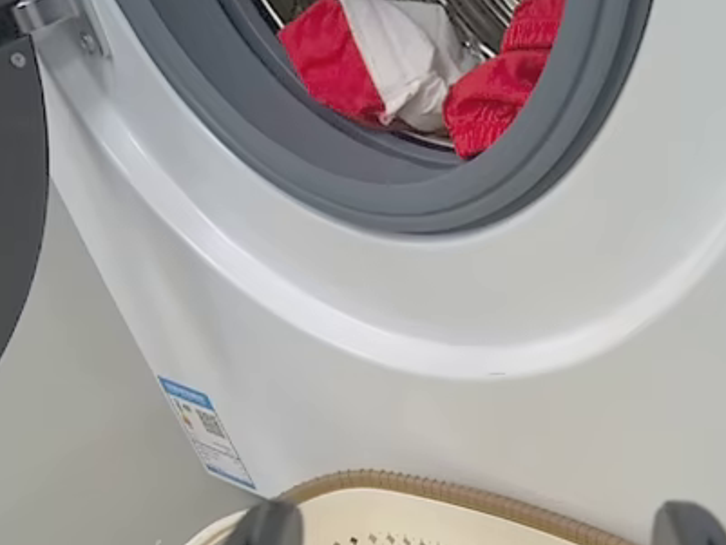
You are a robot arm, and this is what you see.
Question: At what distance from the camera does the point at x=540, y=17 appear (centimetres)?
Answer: Approximately 48.2 centimetres.

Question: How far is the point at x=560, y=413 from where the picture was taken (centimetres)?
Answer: Maybe 45.6 centimetres.

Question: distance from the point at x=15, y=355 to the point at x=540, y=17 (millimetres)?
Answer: About 935 millimetres, straight-line.

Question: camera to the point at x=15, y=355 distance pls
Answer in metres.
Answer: I'd say 1.204 metres.

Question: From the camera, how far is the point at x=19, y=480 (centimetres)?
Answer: Somewhere near 95.4 centimetres.

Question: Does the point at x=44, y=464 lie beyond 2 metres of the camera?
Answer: no

